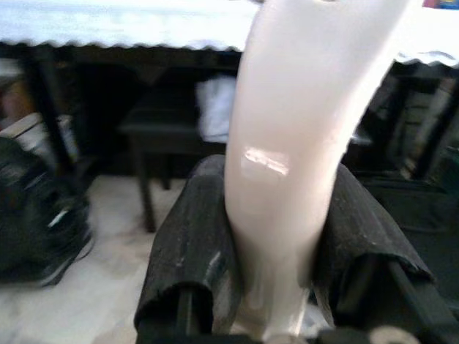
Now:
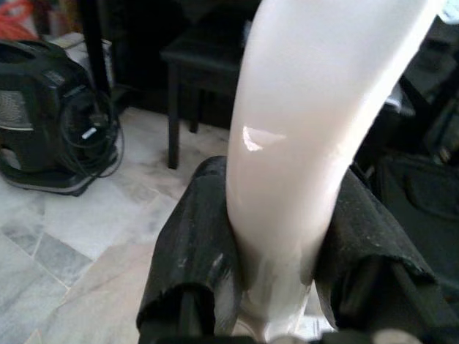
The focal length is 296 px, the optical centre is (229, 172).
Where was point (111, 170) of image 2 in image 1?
[87, 249]
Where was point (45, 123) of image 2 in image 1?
[7, 220]
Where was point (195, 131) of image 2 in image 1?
[169, 187]
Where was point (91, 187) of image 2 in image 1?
[67, 272]
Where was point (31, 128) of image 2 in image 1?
out of view
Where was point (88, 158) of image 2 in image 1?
[60, 244]
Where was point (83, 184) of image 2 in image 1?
[58, 272]
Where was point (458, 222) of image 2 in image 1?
[437, 234]
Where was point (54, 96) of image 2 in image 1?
[14, 191]
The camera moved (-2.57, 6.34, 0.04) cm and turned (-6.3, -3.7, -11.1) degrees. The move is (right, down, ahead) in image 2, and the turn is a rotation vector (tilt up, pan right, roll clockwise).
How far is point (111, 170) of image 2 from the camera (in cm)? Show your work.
Same point in image 1: (87, 249)
Lens distortion: small
Without the rotation = (87, 249) rotated by (6.3, 3.7, 11.1) degrees = (103, 188)
Disparity in y = 188 - 170 = 18 px
Pixels from centre = 188 - 172 = 16 px
Depth = (focal length * move down - pixels from centre * move ahead) / disparity = (296 * 6.34 - 16 * 0.04) / 18 = (1876.64 - 0.64) / 18 = 1876 / 18 = 104.2 cm
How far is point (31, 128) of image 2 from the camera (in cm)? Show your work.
Same point in image 1: out of view, so can't triangulate
Depth by eye ~ 80.2 cm
